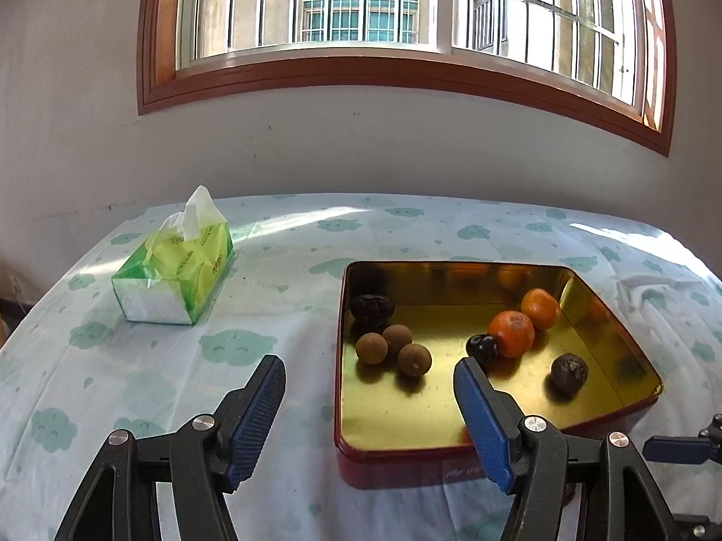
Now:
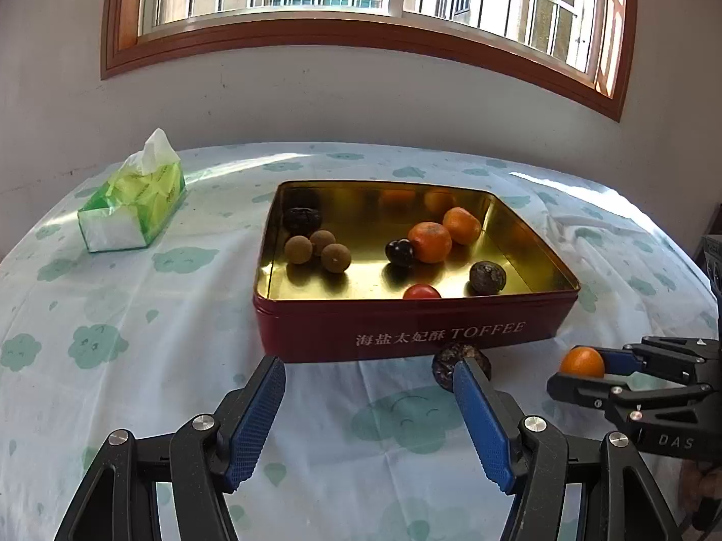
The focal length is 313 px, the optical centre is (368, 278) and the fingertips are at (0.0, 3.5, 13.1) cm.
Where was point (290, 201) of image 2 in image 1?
[357, 284]
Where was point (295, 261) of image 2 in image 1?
[367, 361]
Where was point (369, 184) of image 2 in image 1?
[441, 264]
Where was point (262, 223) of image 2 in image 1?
[331, 314]
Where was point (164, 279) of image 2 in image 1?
[215, 371]
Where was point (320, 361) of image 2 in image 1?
[403, 487]
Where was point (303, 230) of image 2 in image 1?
[374, 322]
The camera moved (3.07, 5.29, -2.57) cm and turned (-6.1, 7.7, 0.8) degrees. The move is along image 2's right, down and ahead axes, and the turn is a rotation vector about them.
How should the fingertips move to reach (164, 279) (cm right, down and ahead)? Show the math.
Same point in image 1: (215, 371)
Lens distortion: too large to triangulate
Estimated depth ≈ 23.4 cm
Right of the camera ≈ -18.0 cm
Down from the camera ≈ 0.0 cm
From the fingertips = (right, down, depth) - fingertips = (-18.0, 0.0, 23.4) - (0.0, 3.5, 13.1) = (-18.0, -3.5, 10.3) cm
Would the fingertips close on that exact spot? no
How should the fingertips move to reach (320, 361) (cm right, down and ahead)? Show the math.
Same point in image 1: (403, 487)
Lens distortion: too large to triangulate
Estimated depth ≈ 19.2 cm
Right of the camera = (x - centre x) * depth / focal length = (320 - 368) * 19.2 / 313 = -2.9 cm
Down from the camera = (y - centre y) * depth / focal length = (361 - 278) * 19.2 / 313 = 5.1 cm
From the fingertips = (right, down, depth) - fingertips = (-2.9, 5.1, 19.2) - (0.0, 3.5, 13.1) = (-2.9, 1.6, 6.1) cm
Would the fingertips close on that exact spot? no
